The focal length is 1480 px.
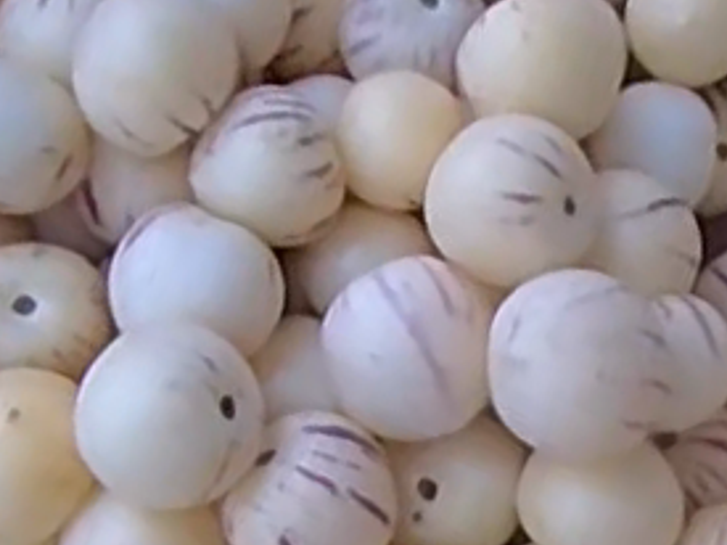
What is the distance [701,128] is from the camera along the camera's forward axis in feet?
1.607

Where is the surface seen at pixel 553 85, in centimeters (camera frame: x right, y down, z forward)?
(5.8, -5.6, 44.8)

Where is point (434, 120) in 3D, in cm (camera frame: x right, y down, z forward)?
(2.2, -4.7, 46.2)

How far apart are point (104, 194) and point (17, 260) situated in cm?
3.6

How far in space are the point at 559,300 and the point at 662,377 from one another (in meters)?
0.036

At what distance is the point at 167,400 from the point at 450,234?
96 millimetres

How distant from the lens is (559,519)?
0.423 m

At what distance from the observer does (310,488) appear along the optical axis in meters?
0.408

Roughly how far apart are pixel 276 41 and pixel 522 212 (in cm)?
12.2

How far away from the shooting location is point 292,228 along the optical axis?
1.489 feet

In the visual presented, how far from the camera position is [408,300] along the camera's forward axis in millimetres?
418

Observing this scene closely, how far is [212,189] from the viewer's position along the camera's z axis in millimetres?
451

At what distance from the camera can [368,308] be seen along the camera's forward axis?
1.383 ft

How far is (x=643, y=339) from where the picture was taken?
1.301 ft

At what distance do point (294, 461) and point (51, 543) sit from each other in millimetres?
79

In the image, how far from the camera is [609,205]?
0.446 meters

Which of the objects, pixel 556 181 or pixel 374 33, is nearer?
pixel 556 181

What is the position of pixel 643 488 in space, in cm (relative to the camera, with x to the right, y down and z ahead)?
(8.1, 6.2, 42.1)

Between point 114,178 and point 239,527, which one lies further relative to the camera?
point 114,178

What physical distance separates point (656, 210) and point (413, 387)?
10.0cm

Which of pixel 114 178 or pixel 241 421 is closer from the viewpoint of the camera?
pixel 241 421
